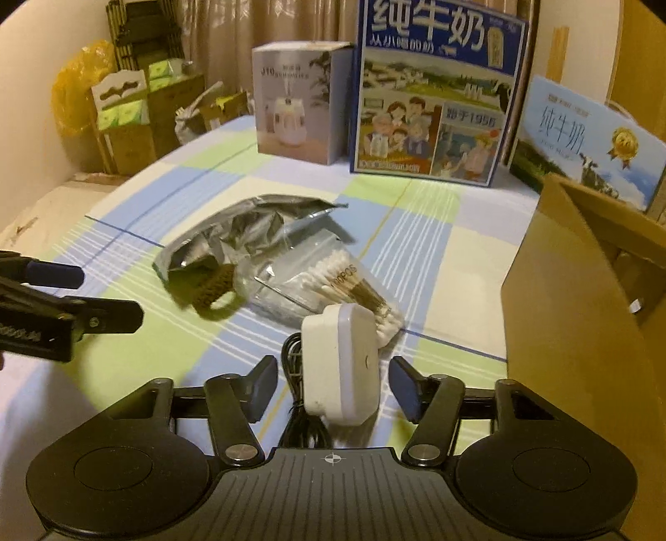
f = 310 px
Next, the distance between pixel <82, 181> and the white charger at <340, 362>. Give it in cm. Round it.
163 centimeters
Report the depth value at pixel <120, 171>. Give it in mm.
1030 millimeters
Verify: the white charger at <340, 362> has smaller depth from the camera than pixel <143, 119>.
yes
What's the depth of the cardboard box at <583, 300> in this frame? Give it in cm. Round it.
12 centimeters
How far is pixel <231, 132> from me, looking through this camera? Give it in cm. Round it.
56 centimeters
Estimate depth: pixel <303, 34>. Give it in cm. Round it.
112 centimeters
